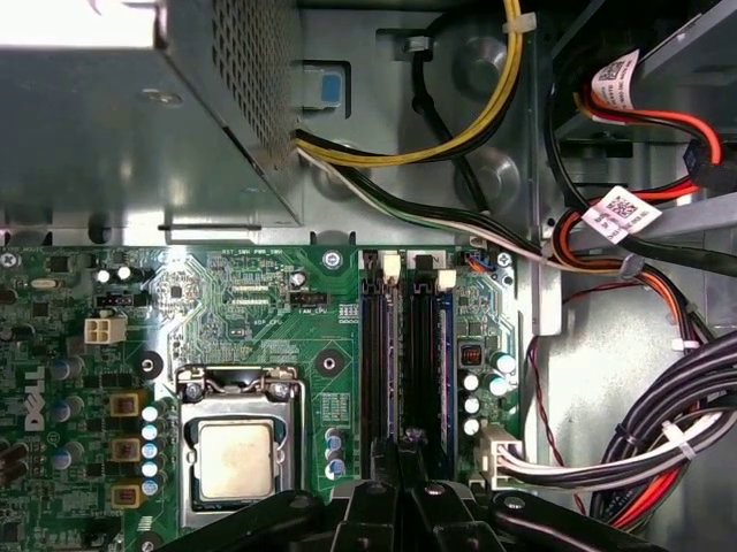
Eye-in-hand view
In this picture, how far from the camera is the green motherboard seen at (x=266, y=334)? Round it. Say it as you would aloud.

Eight inches.

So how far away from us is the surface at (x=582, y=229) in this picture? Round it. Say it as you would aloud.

Seven inches.

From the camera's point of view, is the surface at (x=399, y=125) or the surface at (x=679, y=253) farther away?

The surface at (x=399, y=125).

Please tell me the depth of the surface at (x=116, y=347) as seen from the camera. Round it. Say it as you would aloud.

Seven inches.

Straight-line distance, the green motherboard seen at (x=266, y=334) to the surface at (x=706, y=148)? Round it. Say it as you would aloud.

Six inches.

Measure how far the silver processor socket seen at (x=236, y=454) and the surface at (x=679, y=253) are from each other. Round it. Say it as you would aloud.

Seven inches.

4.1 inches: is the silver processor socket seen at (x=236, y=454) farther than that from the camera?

Yes.

